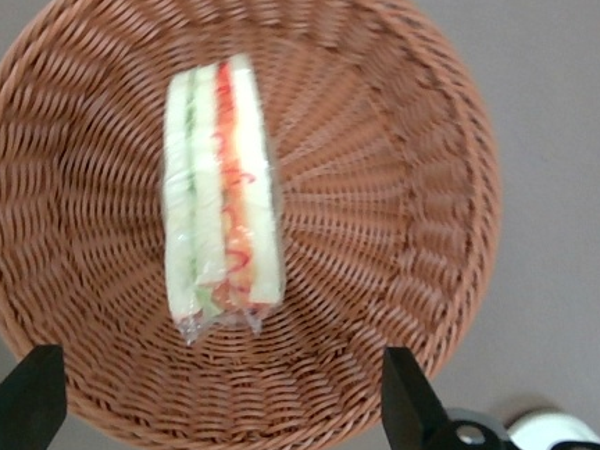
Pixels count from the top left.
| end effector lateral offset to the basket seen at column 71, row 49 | Left 0.095 meters |
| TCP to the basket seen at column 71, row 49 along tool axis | 0.151 meters |
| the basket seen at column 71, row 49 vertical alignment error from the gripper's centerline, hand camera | Up 0.102 meters |
